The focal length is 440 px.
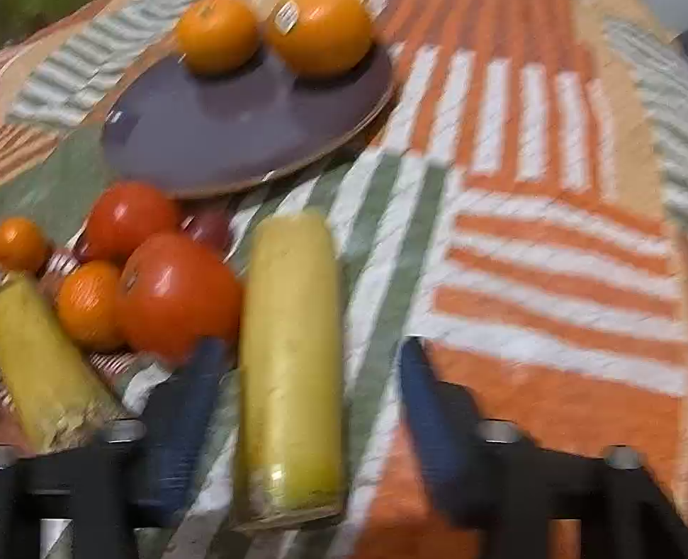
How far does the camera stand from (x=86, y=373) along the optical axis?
14.4 cm

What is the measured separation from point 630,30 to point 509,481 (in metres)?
0.448

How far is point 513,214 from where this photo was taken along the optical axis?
192 mm

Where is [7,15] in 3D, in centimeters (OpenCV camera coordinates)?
(-113.3, -87.9, 95.1)

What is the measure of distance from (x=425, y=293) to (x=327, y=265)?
1.59 inches

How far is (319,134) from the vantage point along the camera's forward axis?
0.731 feet

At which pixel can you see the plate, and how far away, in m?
(242,127), 0.248 m

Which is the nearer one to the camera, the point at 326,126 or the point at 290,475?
the point at 290,475

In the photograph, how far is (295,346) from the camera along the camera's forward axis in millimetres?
135

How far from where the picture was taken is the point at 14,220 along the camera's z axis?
191mm

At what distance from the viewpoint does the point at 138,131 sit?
25.3 cm

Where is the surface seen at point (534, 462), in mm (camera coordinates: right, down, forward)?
(36, 34, 71)

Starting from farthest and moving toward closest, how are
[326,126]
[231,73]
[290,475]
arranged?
[231,73] > [326,126] > [290,475]

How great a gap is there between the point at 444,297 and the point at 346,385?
1.98 inches

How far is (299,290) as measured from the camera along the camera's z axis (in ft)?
0.478

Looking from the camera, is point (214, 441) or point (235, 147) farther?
point (235, 147)

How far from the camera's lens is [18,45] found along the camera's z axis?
0.350 m

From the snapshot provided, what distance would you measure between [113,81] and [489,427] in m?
0.392
